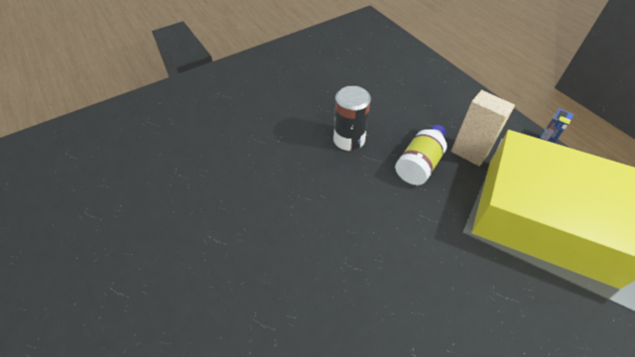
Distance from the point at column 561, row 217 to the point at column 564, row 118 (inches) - 10.2 inches
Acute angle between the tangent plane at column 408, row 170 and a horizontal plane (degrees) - 90°
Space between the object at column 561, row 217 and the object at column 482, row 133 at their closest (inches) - 0.5 inches
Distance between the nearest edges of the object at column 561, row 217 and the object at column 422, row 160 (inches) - 3.6 inches
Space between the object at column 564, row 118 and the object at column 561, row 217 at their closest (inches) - 3.4 inches
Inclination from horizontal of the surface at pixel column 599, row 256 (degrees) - 90°
